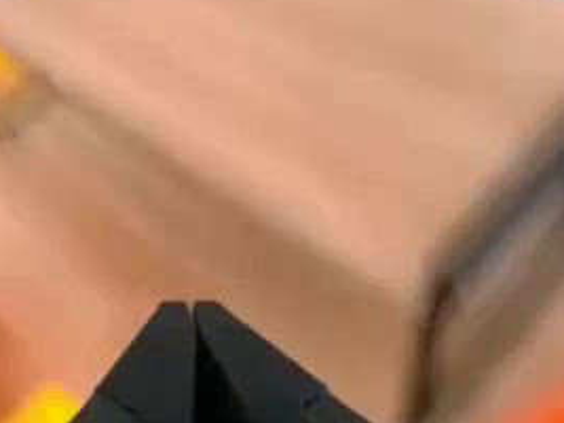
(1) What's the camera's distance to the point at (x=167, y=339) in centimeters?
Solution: 8cm
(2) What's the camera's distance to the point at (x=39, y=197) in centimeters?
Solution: 49cm
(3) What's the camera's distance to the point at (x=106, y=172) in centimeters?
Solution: 50cm
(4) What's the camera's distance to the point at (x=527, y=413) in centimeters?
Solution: 40cm
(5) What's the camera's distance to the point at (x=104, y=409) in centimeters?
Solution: 6cm
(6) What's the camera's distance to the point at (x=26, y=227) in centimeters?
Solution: 48cm
